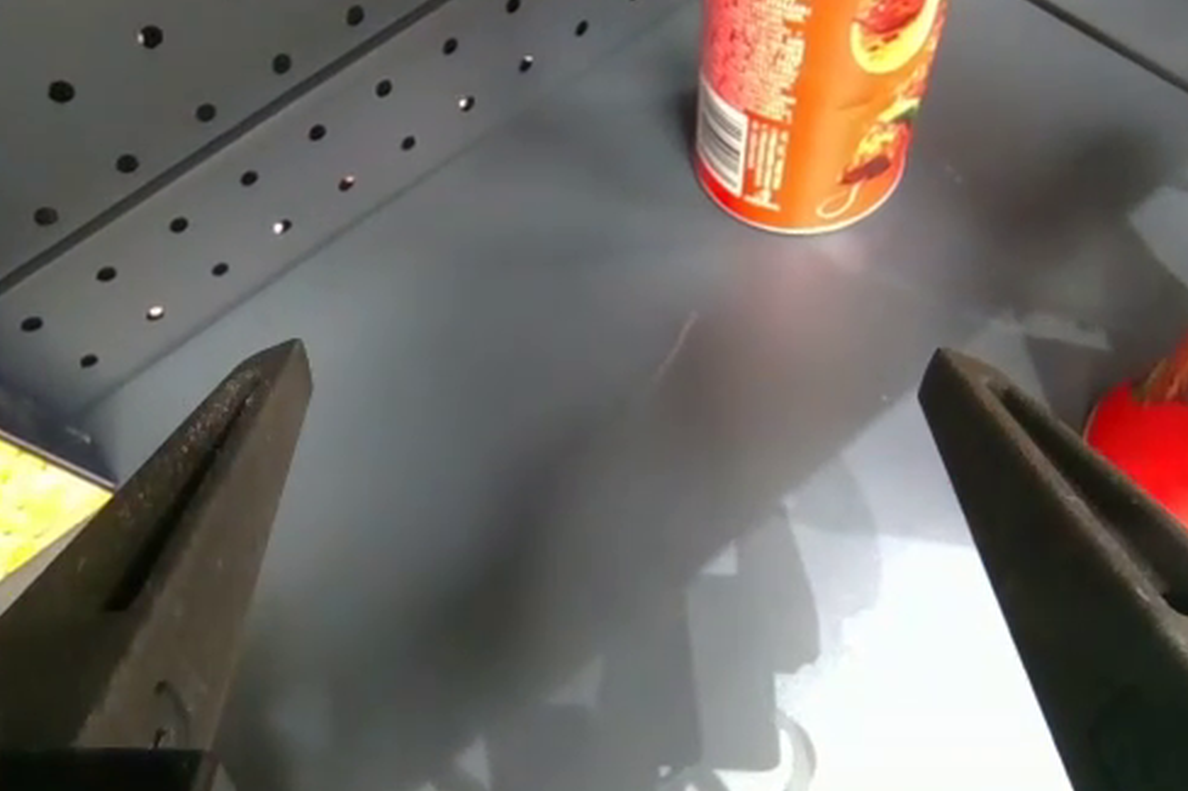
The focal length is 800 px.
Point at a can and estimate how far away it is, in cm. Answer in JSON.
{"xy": [821, 32], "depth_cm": 18.2}
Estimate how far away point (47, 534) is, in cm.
22.4
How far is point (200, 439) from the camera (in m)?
0.098
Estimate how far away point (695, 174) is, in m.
0.247
